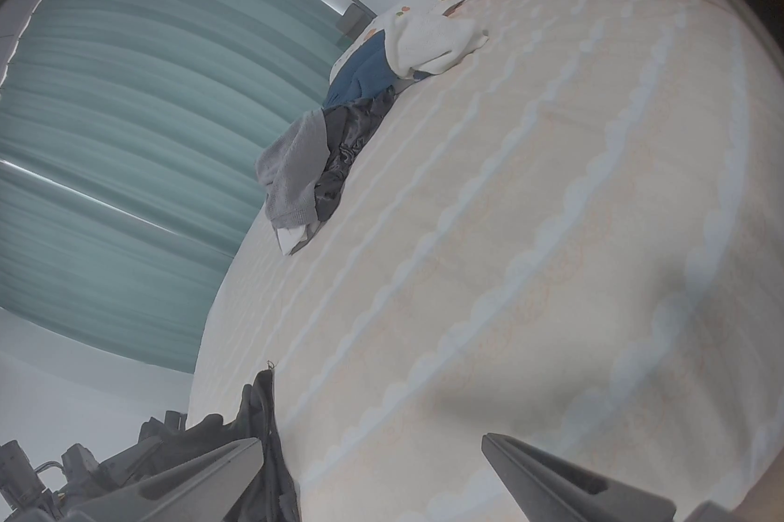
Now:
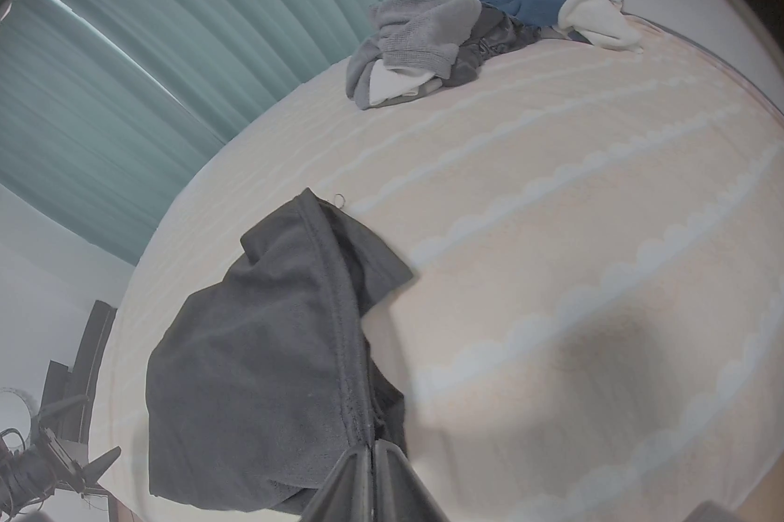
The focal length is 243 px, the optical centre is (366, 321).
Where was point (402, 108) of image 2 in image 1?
[300, 257]
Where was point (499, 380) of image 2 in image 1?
[321, 479]
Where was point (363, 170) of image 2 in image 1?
[282, 331]
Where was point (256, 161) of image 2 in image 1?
[244, 300]
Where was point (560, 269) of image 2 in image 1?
[343, 415]
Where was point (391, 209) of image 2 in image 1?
[291, 369]
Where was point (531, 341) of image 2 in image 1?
[330, 459]
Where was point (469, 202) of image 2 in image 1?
[315, 364]
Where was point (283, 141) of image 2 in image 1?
[255, 281]
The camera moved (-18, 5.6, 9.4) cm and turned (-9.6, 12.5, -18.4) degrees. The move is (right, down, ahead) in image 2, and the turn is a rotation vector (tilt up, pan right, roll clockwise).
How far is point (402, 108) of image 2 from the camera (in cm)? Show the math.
Match in image 1: (300, 257)
Lens distortion: too large to triangulate
Depth by eye ≈ 23.9 cm
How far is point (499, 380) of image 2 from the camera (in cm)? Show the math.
Match in image 1: (321, 479)
Lens distortion: too large to triangulate
Depth by eye ≈ 10.1 cm
